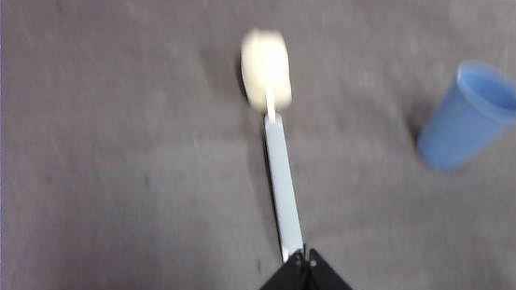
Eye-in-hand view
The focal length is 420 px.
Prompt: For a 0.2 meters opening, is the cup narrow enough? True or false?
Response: True

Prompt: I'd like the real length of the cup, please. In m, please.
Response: 0.122 meters

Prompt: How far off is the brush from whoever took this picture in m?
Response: 0.395 meters

